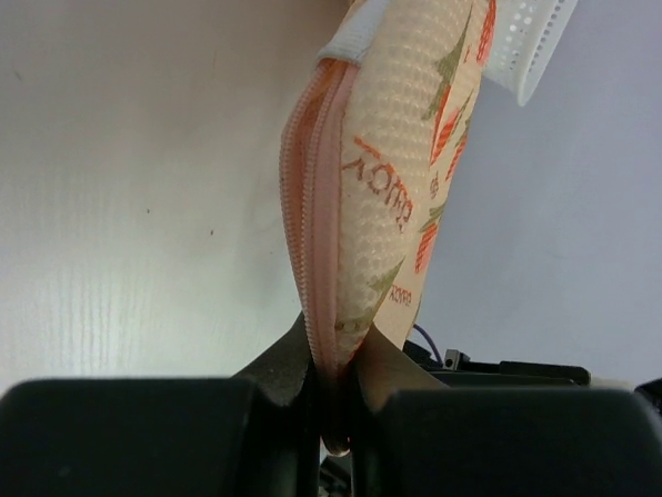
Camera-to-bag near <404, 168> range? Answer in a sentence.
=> It's about 0.089 m away.
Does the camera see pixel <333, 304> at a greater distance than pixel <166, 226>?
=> nope
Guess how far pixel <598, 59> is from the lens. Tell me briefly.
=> 0.654 m or so.
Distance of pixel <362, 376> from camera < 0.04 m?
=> nope
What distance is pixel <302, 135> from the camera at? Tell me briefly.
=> Close to 0.086 m.
